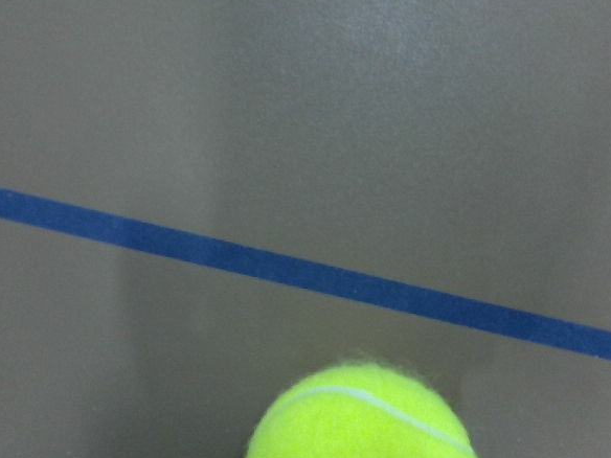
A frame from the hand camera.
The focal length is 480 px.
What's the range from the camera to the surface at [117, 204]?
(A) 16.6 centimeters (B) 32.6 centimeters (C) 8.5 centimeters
(A)
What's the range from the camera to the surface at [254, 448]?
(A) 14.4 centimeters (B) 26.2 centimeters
(A)
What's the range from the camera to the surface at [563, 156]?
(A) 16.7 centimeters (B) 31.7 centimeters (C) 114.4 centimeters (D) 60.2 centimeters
(A)
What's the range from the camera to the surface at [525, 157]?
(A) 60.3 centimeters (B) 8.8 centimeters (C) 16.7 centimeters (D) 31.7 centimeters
(C)
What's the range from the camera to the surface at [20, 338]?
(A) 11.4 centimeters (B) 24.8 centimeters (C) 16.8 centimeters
(C)
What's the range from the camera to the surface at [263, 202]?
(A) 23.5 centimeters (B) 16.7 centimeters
(B)
